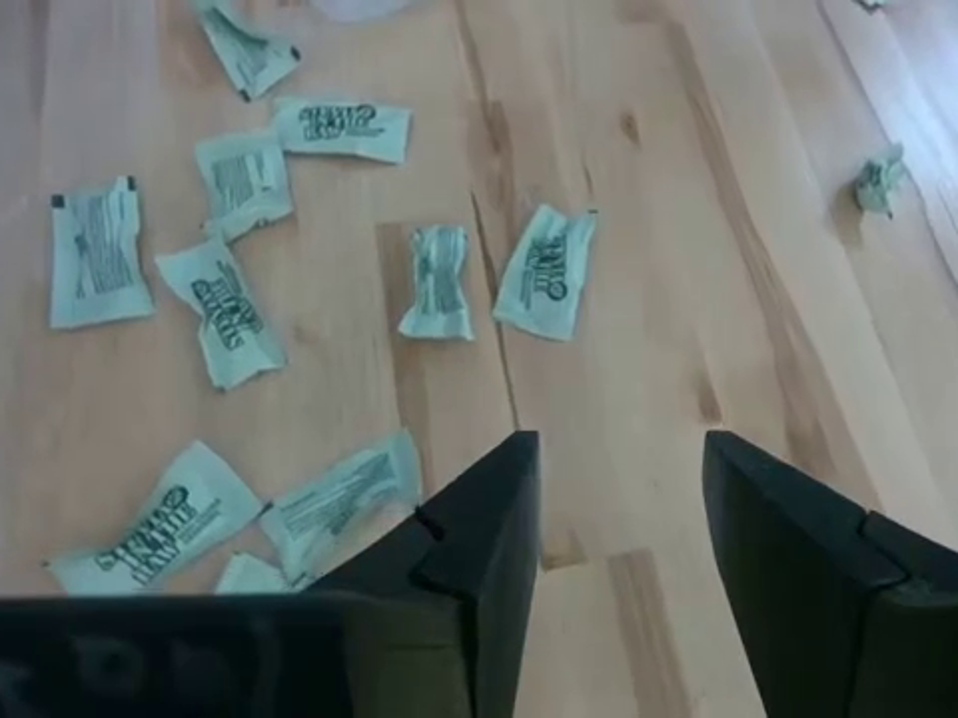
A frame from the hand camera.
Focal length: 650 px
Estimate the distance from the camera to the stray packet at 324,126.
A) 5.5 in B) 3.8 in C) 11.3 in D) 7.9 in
C
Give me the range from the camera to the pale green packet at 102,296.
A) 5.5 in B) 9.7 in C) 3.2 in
B
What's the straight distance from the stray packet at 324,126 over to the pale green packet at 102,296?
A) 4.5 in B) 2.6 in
A
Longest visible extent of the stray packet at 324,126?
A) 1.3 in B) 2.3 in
B
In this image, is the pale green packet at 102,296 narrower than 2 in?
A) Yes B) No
A
